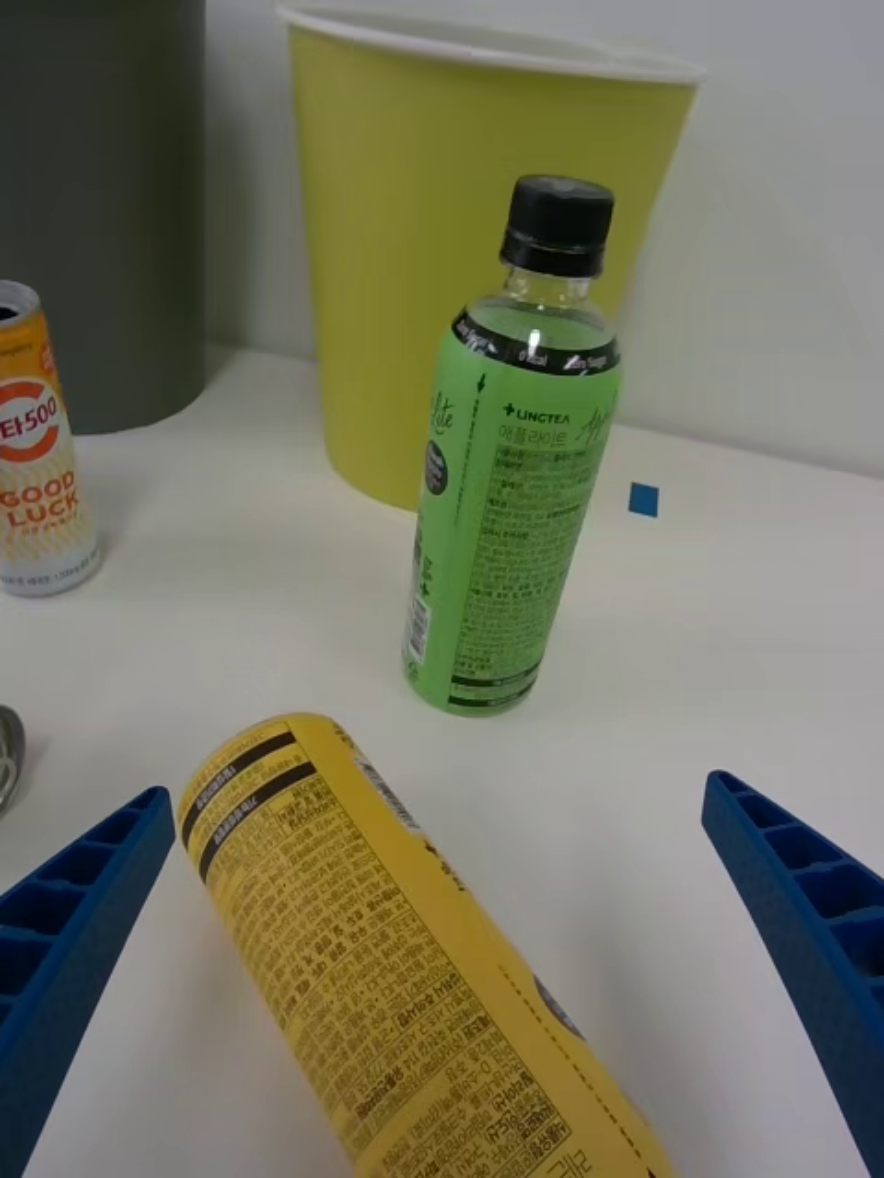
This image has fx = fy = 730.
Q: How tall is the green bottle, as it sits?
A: ~20.7 cm.
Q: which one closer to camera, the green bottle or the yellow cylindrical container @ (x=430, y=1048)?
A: The yellow cylindrical container.
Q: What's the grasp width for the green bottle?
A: ~5.9 cm.
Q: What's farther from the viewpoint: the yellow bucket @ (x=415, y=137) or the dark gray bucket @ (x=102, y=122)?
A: The dark gray bucket.
